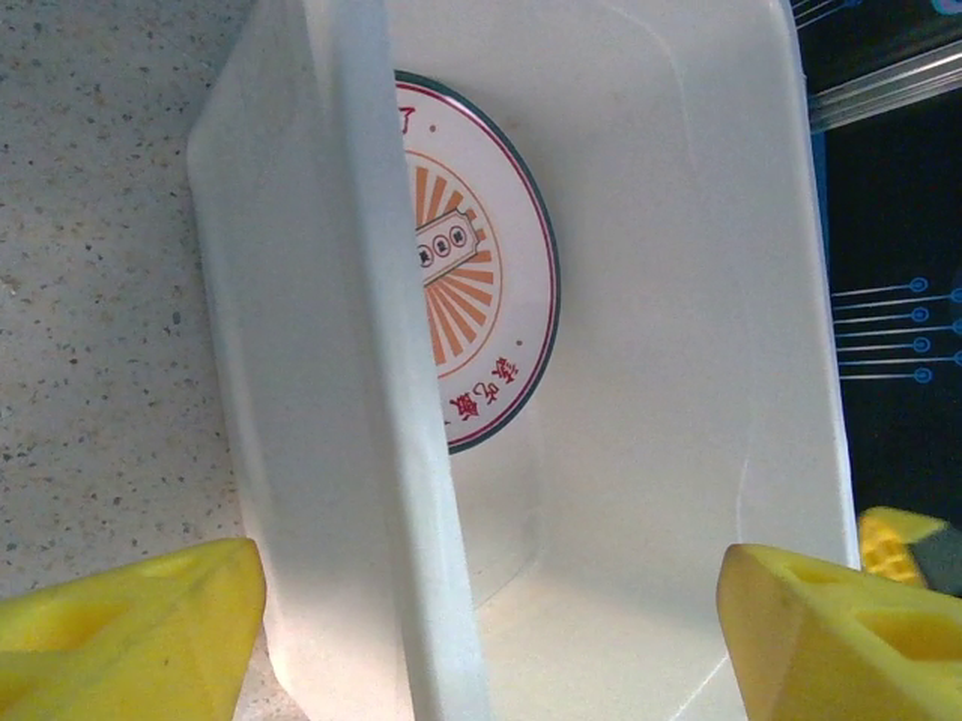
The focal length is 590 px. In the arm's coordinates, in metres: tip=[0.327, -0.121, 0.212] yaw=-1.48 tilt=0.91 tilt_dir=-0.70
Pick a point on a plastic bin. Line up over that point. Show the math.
Plastic bin: pixel (662, 301)
Going straight down, the gripper lands at: (406, 551)
Offset right in the image ~ 0.202 m
Offset up in the image ~ 0.089 m
Image right, in the arm's axes = (cos(yaw), sin(yaw)) = (cos(-1.48), sin(-1.48)) = (0.091, -0.996)
Image up, in the arm's axes = (-sin(yaw), cos(yaw)) = (0.996, 0.091)
Move = offset right * image right + offset up * image up = 0.202 * (0.091, -0.996) + 0.089 * (0.996, 0.091) = (0.107, -0.193) m
New position = tip + move = (0.327, -0.121) + (0.107, -0.193) = (0.434, -0.314) m
Length of the move = sqrt(0.107**2 + (-0.193)**2) = 0.221 m
Already lined up (within 0.02 m)? 0.221 >= 0.02, so no
